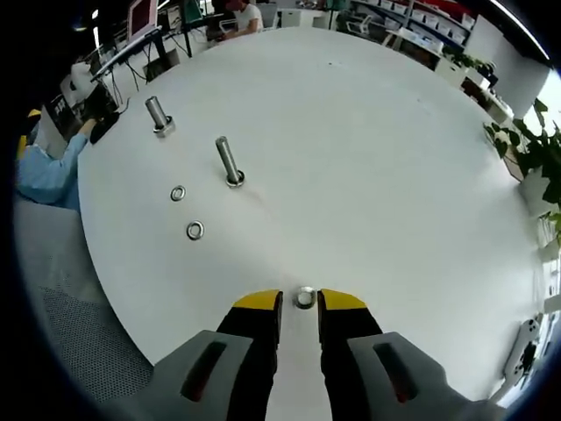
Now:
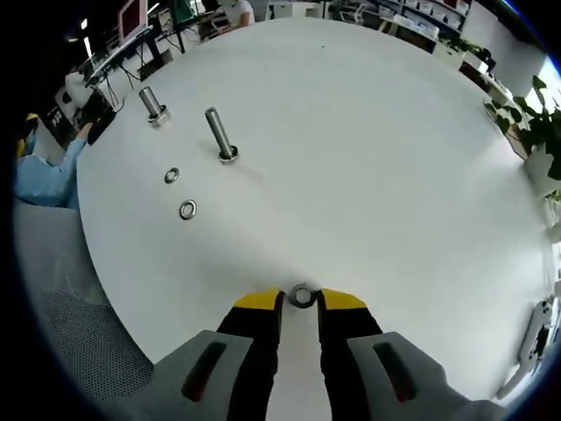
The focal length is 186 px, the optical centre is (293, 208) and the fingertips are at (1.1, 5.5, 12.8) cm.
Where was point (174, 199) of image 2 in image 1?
[181, 218]
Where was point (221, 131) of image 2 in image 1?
[229, 158]
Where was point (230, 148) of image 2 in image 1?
[237, 174]
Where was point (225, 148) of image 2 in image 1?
[233, 174]
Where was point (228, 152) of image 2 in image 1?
[235, 177]
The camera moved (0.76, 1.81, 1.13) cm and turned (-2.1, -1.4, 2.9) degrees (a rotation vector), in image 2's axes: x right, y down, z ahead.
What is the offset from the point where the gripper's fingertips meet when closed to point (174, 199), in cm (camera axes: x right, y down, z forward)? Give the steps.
Same point in image 1: (181, 218)
Lens distortion: too large to triangulate
Depth: about 15.4 cm
Right of the camera: about -11.6 cm
Down from the camera: about -0.9 cm
Offset = (right, down, depth) - fingertips = (-11.6, -0.9, 15.4) - (1.1, 5.5, 12.8) = (-12.7, -6.4, 2.6) cm
Would the fingertips close on that exact spot? no
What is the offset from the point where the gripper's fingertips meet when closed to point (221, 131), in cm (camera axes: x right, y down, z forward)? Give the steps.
Same point in image 1: (229, 158)
Lens distortion: too large to triangulate
Depth: about 13.5 cm
Right of the camera: about -6.0 cm
Down from the camera: about -6.4 cm
Offset = (right, down, depth) - fingertips = (-6.0, -6.4, 13.5) - (1.1, 5.5, 12.8) = (-7.1, -11.9, 0.7) cm
Would the fingertips close on that exact spot? no
